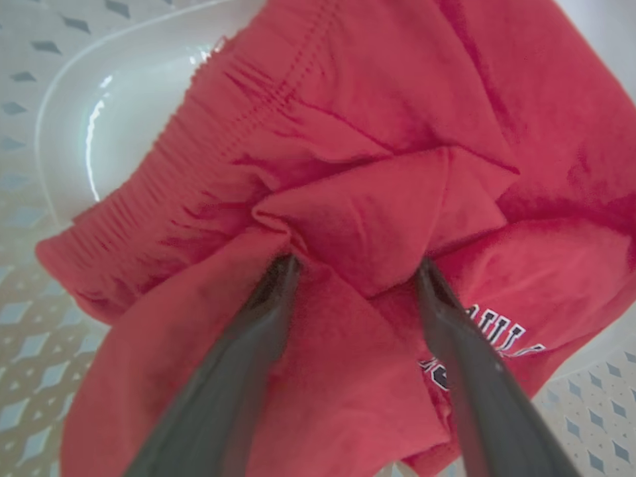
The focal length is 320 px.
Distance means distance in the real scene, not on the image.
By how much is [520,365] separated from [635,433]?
54 mm

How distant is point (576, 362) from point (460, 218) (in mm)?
108

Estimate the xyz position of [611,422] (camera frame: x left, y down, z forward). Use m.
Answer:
(-0.125, 0.078, 0.115)

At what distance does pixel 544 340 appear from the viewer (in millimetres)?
113

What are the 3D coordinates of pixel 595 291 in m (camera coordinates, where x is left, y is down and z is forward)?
(-0.101, 0.019, 0.103)

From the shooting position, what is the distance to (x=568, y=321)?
0.354ft

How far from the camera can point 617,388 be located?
12.2cm

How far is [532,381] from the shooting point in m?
0.123

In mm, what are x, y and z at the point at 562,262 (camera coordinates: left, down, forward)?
(-86, 8, 102)

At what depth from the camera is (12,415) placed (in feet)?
0.340

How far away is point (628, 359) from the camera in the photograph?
0.415 ft

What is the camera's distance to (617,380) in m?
0.124

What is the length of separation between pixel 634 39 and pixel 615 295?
0.104 meters

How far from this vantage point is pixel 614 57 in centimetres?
11.5

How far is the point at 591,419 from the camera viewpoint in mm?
120
